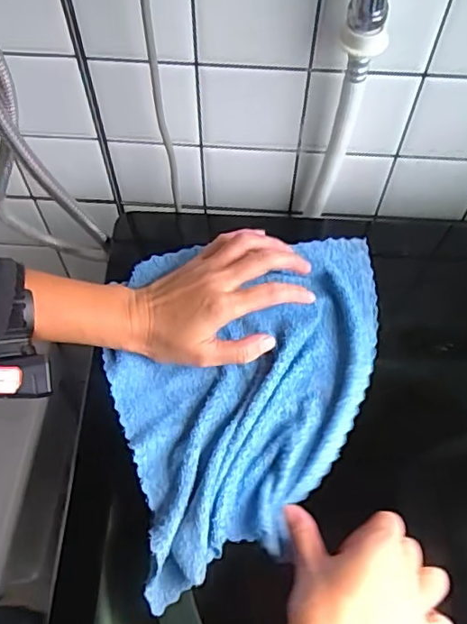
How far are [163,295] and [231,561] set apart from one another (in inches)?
18.57

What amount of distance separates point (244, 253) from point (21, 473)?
2.996 feet

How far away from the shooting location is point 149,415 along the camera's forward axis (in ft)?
1.574

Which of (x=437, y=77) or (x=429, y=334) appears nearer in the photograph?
(x=437, y=77)

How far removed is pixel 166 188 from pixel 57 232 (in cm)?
15.9

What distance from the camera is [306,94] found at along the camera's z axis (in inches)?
20.22

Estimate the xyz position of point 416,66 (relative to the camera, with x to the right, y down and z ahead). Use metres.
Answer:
(0.155, -0.208, 0.477)

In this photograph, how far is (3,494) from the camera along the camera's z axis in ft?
3.832

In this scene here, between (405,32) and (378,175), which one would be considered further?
(378,175)

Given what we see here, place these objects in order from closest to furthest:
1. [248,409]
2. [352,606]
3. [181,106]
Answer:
1. [352,606]
2. [248,409]
3. [181,106]

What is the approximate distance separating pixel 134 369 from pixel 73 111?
0.263 m

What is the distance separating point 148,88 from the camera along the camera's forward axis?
525 millimetres

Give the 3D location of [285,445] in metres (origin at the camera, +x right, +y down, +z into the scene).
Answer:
(0.041, 0.104, 0.455)

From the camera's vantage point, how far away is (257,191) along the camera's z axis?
62.5cm

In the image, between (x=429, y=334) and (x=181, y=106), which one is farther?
(x=429, y=334)

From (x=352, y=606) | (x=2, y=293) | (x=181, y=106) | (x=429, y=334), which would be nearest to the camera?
(x=352, y=606)

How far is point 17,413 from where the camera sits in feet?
3.884

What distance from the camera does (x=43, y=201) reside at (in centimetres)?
67.8

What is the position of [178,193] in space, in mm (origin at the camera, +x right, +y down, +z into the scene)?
(-63, -134, 642)

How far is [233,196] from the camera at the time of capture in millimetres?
635

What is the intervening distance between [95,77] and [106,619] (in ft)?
1.501

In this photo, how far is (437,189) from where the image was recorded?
603mm

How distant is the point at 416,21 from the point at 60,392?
86.6cm
